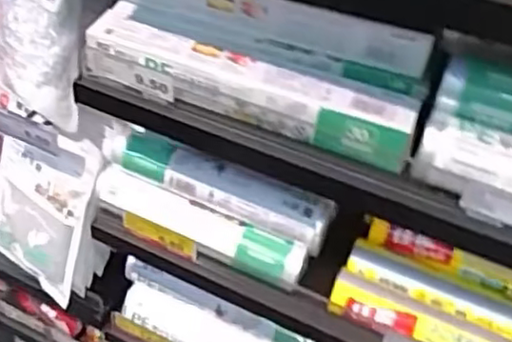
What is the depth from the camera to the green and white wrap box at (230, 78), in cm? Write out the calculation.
Edge pixels: (85, 33), (413, 135)
Real size across the line of sight ≈ 32.2 cm
Size in pixels = √((413 - 85)² + (135 - 33)²) = 343 px
Focal length ≈ 660 px
Distance from the camera = focal length × real size / size in pixels = 660 × 32.2 / 343 = 62.0 cm
